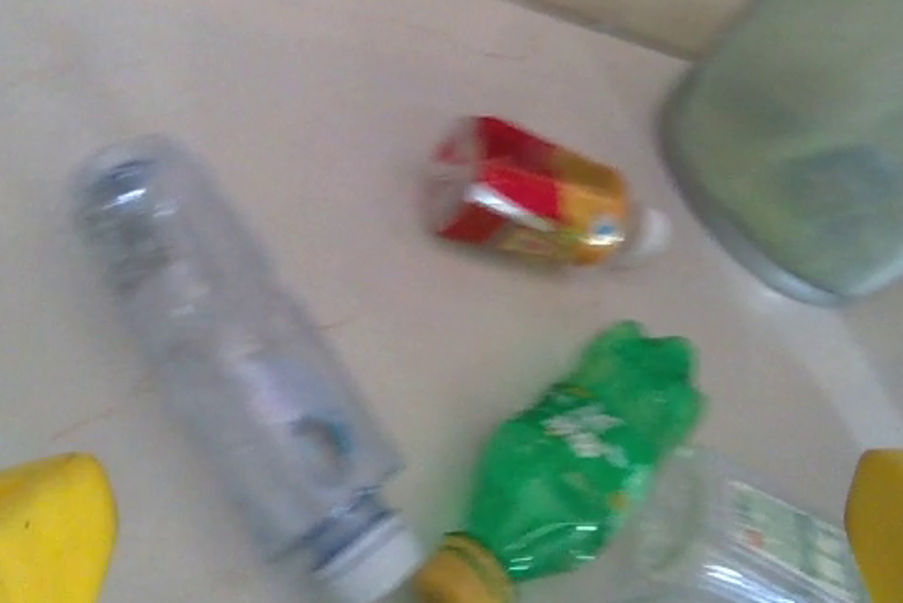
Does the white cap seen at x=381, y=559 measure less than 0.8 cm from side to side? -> no
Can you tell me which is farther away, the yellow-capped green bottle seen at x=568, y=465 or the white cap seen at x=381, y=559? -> the yellow-capped green bottle
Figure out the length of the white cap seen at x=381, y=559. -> about 1.2 in
